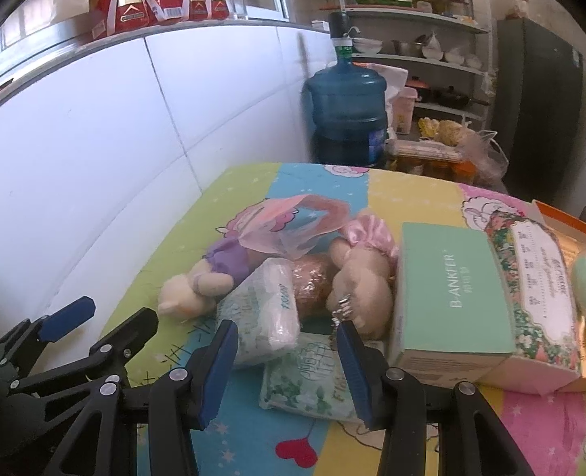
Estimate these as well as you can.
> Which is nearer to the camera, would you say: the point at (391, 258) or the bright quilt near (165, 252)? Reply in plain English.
Of the point at (391, 258) and the bright quilt near (165, 252), the shallower in depth is the point at (391, 258).
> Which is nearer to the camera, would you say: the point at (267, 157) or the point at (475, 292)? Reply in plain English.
Of the point at (267, 157) and the point at (475, 292), the shallower in depth is the point at (475, 292).
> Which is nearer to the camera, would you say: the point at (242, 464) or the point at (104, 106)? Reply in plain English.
Of the point at (242, 464) and the point at (104, 106), the shallower in depth is the point at (242, 464).
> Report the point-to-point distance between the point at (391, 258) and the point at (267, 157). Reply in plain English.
The straight-line distance between the point at (391, 258) and the point at (267, 157) is 46.2 centimetres.
